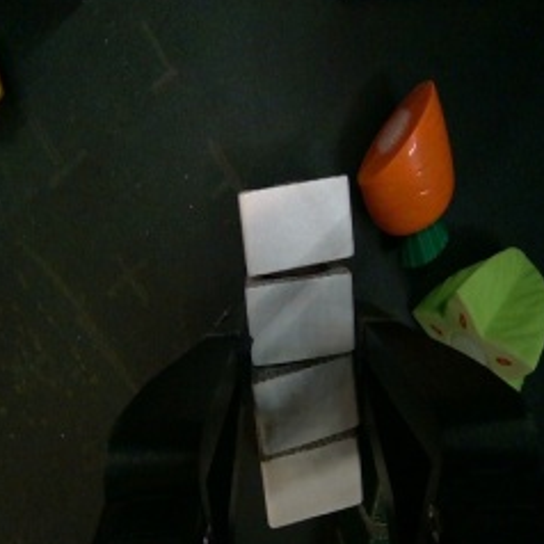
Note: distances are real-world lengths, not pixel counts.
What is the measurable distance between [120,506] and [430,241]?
13.1cm

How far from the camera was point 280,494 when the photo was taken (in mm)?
123

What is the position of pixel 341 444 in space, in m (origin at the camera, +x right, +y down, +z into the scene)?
(0.024, 0.045, 0.123)

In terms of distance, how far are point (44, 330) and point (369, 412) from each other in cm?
13.6

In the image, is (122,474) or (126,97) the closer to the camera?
(122,474)

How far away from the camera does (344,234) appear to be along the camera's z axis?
0.389ft

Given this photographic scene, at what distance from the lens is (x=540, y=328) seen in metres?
0.136

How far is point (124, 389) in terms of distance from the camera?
0.161 metres

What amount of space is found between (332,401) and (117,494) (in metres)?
0.073

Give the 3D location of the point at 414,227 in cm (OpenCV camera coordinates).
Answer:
(5.8, -1.4, 14.3)

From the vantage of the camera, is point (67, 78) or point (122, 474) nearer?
point (122, 474)

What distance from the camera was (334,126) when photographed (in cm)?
16.2

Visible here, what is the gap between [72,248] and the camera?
0.505 ft

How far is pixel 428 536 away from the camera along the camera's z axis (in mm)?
79

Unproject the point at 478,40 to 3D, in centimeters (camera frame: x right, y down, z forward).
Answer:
(9.8, -8.2, 16.6)

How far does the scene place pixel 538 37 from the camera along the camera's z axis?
16.9cm

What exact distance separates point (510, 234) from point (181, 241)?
0.161 meters

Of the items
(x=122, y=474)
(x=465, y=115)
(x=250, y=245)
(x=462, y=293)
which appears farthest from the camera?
(x=465, y=115)

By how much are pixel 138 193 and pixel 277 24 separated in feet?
0.268

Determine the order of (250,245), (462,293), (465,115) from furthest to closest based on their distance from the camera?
(465,115) → (462,293) → (250,245)

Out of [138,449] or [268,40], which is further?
[268,40]

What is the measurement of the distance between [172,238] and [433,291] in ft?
0.407

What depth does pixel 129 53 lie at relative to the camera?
150 millimetres
